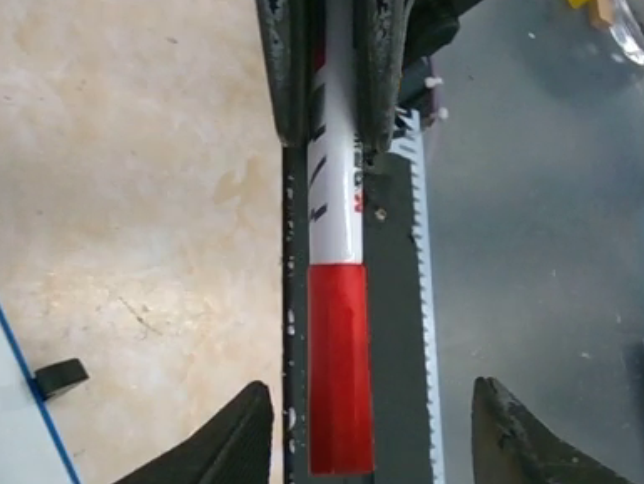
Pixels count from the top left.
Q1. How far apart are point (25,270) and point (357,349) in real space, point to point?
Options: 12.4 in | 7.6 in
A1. 12.4 in

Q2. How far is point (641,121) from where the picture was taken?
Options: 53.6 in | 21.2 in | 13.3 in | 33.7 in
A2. 33.7 in

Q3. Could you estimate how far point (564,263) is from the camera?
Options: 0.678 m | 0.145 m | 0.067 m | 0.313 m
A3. 0.678 m

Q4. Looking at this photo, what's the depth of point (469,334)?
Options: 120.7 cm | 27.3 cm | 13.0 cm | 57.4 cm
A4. 57.4 cm

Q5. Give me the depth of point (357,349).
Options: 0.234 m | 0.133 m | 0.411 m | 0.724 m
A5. 0.133 m

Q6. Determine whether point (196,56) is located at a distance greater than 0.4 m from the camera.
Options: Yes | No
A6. Yes

